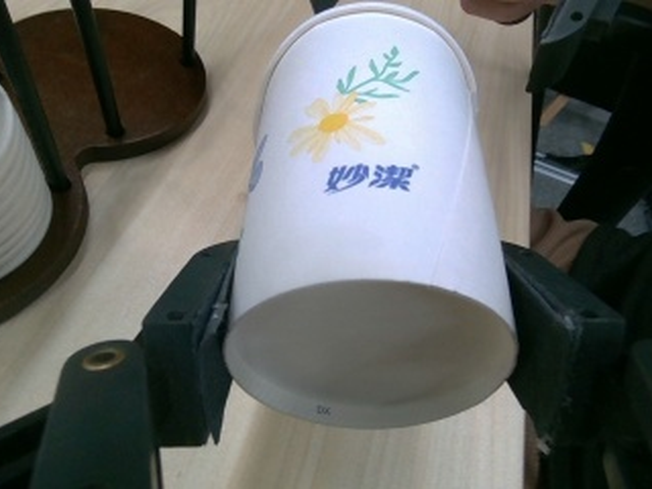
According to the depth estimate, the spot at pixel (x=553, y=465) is 24.3 cm from the camera.
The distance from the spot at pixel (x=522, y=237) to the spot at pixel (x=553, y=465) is 12.7 cm.
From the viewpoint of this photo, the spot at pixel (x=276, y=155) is 8.0 cm away.
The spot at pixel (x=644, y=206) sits 130.4 cm from the camera.
